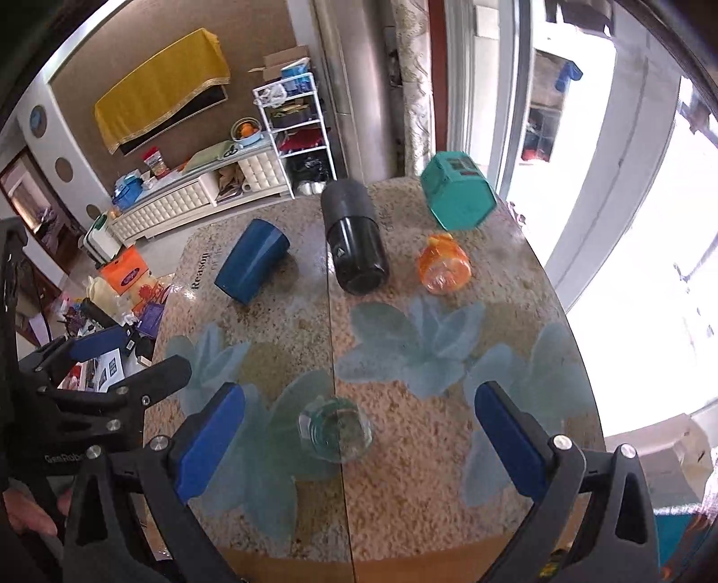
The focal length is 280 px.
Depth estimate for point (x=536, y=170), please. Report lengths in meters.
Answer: 1.486 m.
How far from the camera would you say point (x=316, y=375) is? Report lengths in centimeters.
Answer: 32.0 cm.
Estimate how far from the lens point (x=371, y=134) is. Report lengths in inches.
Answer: 53.8 in.
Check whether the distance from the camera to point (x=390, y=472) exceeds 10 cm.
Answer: Yes.
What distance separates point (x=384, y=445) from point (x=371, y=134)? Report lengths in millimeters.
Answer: 1573 mm.
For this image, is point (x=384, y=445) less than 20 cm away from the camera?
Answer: No.
